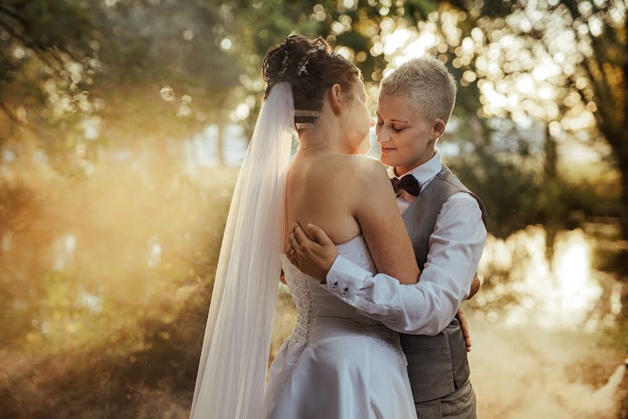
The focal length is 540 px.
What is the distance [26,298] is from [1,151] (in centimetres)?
332

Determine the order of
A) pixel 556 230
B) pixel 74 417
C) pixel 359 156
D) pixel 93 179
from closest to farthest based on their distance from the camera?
pixel 359 156, pixel 74 417, pixel 93 179, pixel 556 230

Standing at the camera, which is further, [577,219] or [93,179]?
[577,219]

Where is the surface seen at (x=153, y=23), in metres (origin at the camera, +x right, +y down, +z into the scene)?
(-1.83, -2.12, 6.20)

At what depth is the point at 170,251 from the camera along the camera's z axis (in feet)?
14.7

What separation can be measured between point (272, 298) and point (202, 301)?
2285 millimetres

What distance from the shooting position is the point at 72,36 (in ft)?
14.7

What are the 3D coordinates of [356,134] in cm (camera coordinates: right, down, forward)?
(13, -24, 171)

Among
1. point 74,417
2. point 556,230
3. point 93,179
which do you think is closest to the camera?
point 74,417

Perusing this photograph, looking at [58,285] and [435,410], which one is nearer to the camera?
[435,410]

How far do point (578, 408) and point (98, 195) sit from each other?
5253 mm

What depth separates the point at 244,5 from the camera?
525cm

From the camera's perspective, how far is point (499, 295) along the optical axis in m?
6.32

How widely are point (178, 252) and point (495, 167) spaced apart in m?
7.78

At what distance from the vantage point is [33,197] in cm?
647

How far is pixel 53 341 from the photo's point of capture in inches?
150

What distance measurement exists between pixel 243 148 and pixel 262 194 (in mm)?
4394

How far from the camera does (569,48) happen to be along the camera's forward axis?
10.1 meters

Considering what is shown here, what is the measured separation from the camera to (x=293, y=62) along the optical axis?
171 centimetres

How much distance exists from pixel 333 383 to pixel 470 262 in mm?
517

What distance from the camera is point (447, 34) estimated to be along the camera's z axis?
9023 mm

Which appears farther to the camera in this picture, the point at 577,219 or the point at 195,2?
the point at 577,219

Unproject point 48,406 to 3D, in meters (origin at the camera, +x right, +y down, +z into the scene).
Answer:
(-1.58, 1.17, 3.23)
